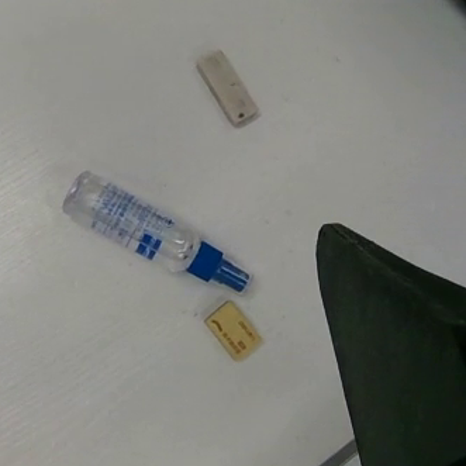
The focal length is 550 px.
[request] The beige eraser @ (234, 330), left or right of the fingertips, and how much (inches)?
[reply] 1.9 to the right
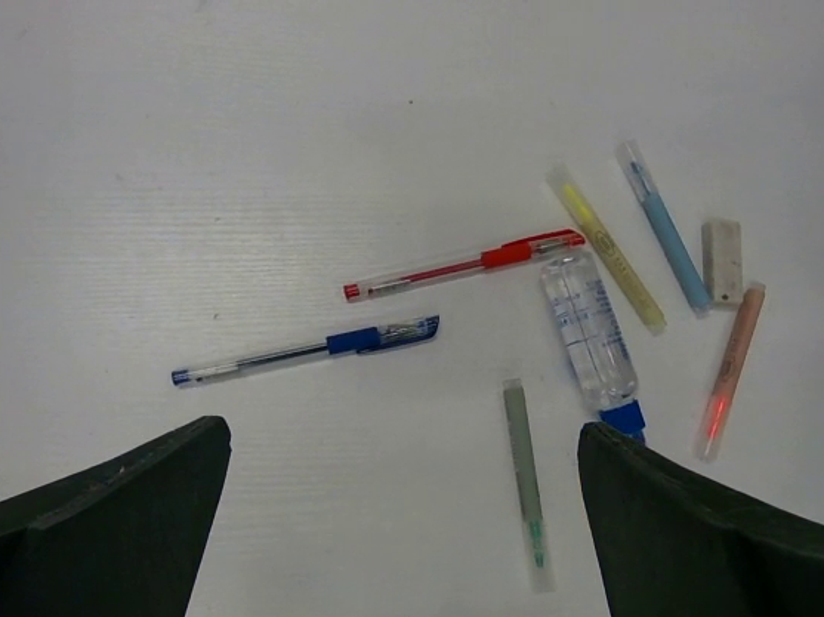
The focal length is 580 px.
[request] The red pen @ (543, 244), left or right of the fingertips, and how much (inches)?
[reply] 3.1 to the right
